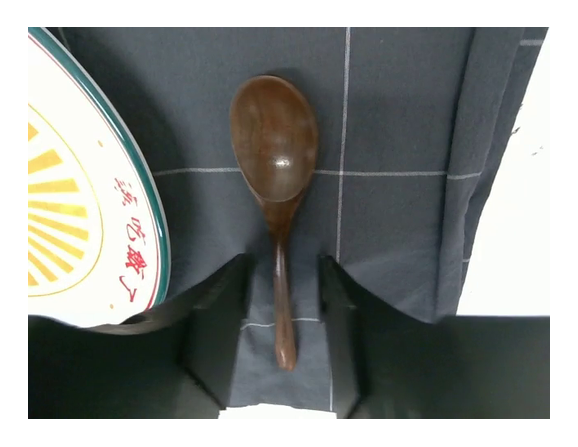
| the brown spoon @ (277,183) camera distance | 5in |
